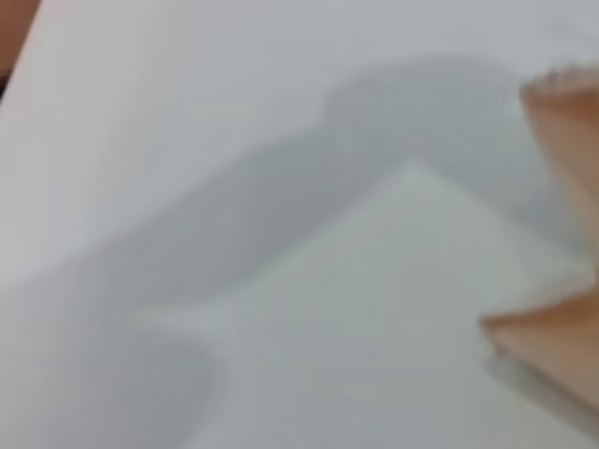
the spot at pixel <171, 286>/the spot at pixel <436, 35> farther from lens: The spot at pixel <436, 35>.
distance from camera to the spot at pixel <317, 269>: 434 mm.
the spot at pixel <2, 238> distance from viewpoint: 474 mm.
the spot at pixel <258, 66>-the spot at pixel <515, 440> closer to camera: The spot at pixel <515, 440>.
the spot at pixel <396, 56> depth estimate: 544 mm.
